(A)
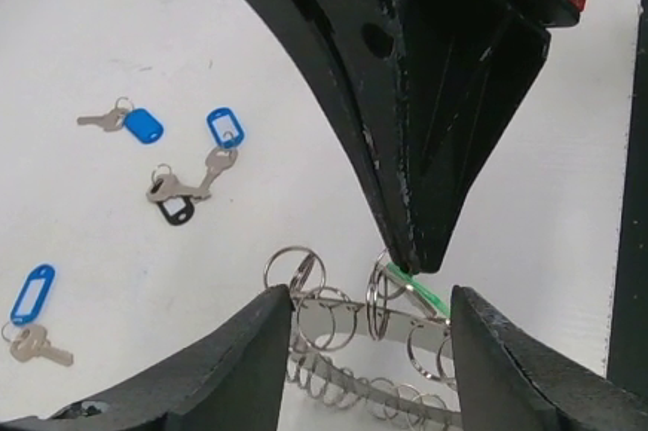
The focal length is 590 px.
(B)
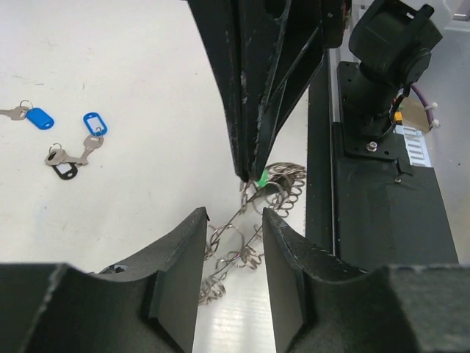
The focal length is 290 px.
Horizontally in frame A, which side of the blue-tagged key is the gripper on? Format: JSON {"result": "right"}
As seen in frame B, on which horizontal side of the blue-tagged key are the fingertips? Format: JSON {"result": "right"}
